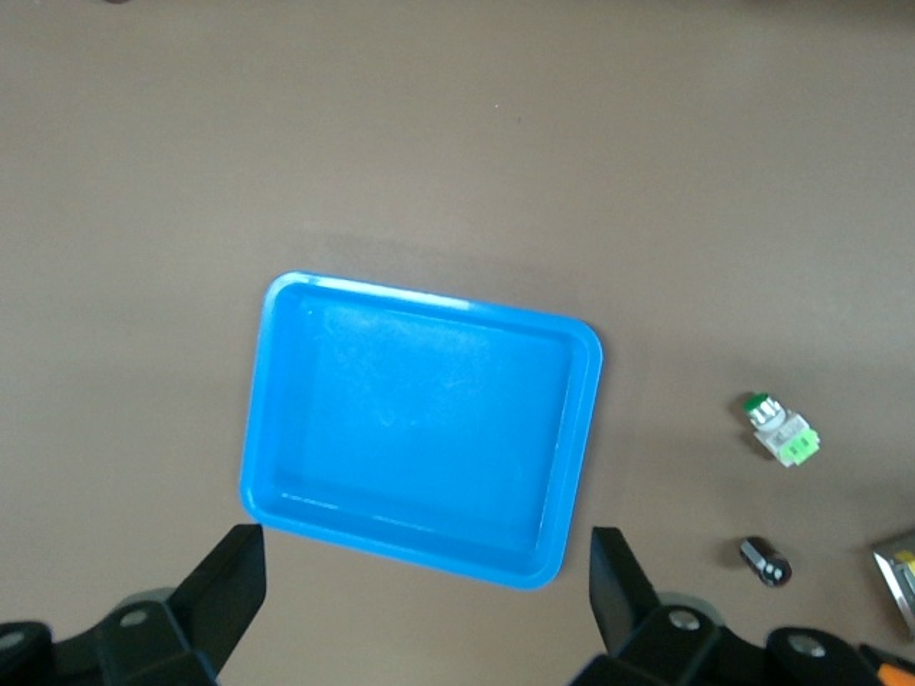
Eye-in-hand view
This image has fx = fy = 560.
<question>Can you tell whether the blue tray is broader than 500 mm? Write 1 for yes and 0 for no.</question>
<answer>0</answer>
<question>Not the pixel distance, the real one: how far is the blue tray at 421,420 from the capacitor at 769,565? Use millimetres. Number only.</question>
<answer>342</answer>
<question>How far does the camera sit from the capacitor at 769,565? Use millimetres. Number only.</question>
<answer>481</answer>
<question>How far into the scene is the blue tray, counting from the camera? Use millimetres. Number only.</question>
<answer>563</answer>
